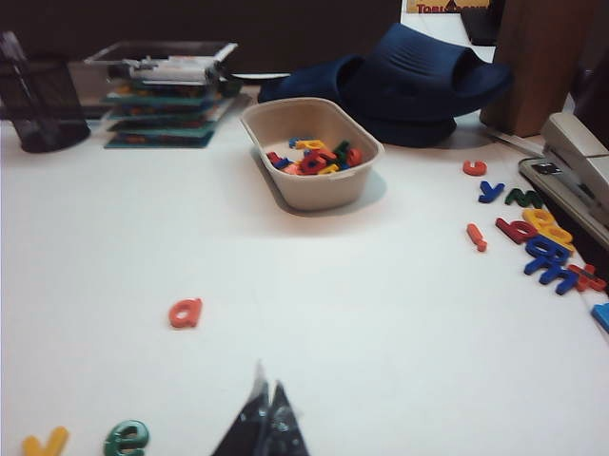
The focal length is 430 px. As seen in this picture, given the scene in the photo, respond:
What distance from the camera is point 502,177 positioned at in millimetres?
456

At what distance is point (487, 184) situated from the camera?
434 mm

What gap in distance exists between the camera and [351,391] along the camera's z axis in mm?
262

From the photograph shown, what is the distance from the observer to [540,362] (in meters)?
0.276

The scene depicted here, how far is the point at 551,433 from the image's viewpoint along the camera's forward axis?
23.8cm

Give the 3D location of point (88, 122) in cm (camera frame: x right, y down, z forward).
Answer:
(-31.4, -14.8, 61.5)

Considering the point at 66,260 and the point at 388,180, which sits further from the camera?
the point at 388,180

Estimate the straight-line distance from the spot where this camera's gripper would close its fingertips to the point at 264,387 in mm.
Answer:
182

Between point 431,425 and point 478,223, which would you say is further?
point 478,223

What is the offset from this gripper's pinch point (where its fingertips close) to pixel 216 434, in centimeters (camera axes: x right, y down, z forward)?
(-4.3, 7.9, 14.7)

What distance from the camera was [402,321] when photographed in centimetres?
30.5

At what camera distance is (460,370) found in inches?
10.71

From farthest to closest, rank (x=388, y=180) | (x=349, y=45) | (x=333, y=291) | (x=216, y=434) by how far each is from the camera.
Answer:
(x=349, y=45) > (x=388, y=180) > (x=333, y=291) > (x=216, y=434)

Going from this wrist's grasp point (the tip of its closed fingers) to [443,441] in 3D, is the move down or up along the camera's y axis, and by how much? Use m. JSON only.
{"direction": "down", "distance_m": 0.080}

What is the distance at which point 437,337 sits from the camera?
29.3cm

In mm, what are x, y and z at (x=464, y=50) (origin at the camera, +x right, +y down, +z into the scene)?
(177, -201, 496)

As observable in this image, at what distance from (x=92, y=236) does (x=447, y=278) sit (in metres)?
0.314

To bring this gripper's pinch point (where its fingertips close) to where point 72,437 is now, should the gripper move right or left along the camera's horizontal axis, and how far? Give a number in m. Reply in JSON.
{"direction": "left", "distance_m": 0.124}

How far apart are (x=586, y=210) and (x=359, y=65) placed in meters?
0.323

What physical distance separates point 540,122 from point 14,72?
61.9 cm

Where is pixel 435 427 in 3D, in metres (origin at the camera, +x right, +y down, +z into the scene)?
(0.070, 0.112, 0.243)

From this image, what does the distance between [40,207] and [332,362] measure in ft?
1.137

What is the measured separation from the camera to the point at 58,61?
0.531 metres

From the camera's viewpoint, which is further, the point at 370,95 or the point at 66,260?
the point at 370,95

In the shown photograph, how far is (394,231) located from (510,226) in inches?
3.93

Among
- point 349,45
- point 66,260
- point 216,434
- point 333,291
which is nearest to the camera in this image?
point 216,434

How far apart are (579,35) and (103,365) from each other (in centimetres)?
55.0
